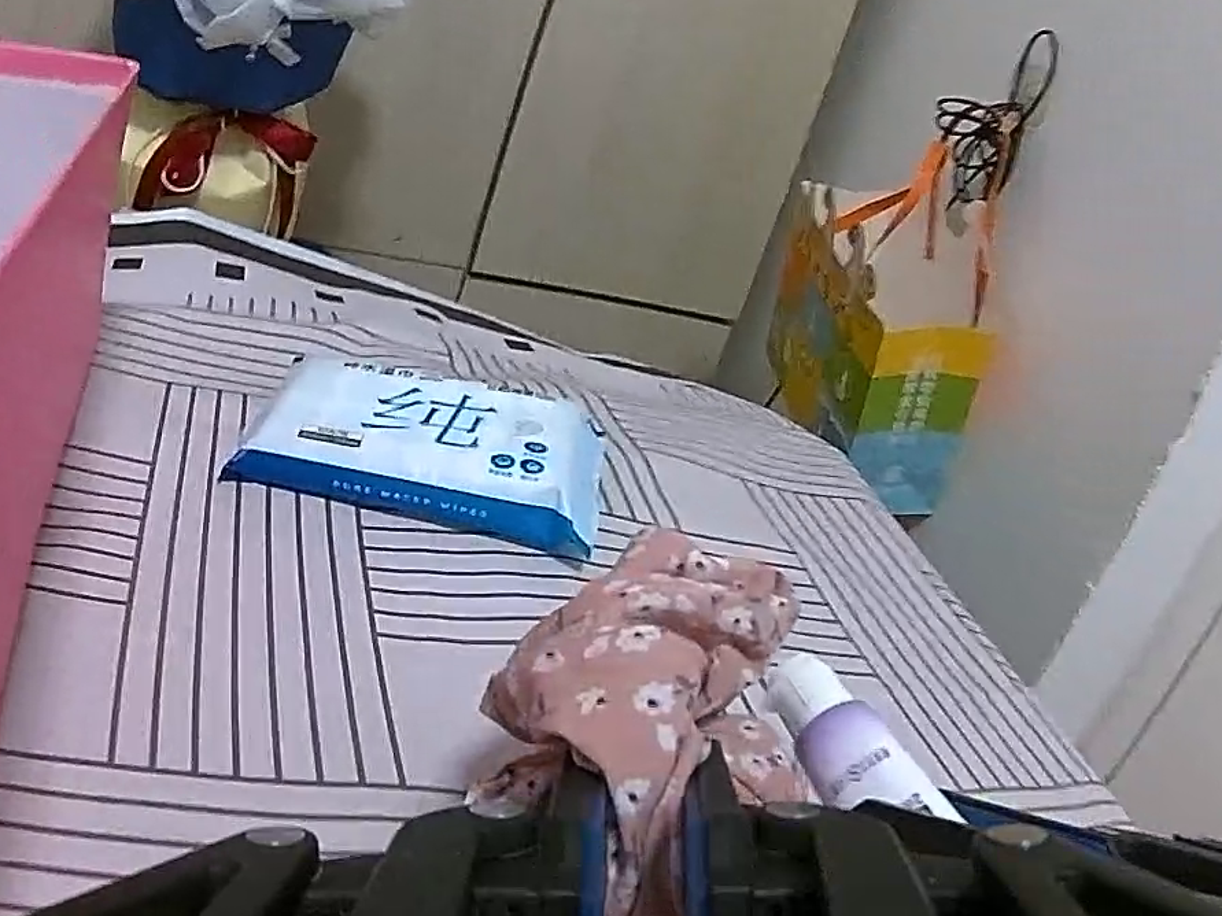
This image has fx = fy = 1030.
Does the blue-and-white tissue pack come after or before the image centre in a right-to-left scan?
After.
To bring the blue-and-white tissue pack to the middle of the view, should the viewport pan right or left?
Left.
